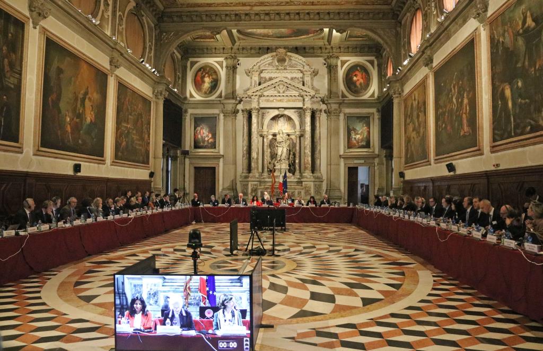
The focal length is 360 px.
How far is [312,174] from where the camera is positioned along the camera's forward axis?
21.2 meters

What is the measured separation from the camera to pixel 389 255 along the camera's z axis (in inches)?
329

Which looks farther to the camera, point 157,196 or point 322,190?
point 322,190

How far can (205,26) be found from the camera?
17.6 m

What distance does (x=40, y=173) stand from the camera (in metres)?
9.19

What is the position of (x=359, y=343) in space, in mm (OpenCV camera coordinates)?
(892, 1704, 3656)

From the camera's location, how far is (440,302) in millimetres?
4977

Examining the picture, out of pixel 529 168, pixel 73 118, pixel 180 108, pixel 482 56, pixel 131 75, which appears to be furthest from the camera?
pixel 180 108

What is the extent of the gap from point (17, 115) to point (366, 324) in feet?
28.7

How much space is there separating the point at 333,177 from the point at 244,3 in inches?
417

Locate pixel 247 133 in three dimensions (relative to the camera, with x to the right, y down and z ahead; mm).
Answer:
(-1412, -2539, 21656)

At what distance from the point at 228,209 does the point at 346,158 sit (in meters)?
9.12

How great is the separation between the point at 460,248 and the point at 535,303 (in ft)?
6.35

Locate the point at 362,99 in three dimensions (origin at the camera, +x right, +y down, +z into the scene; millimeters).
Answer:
(5451, -4519, 21562)

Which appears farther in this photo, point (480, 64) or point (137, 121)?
point (137, 121)

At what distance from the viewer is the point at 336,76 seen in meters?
21.7

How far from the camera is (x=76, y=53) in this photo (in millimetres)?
10633

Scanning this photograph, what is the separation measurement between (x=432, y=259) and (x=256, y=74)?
663 inches

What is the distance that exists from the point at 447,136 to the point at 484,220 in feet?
15.2

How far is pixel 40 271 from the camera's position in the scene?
21.1ft

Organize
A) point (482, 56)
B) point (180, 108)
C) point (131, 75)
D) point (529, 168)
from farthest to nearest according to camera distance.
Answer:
point (180, 108) → point (131, 75) → point (482, 56) → point (529, 168)

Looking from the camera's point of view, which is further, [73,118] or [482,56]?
[73,118]

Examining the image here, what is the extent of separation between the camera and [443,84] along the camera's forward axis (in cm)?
1148
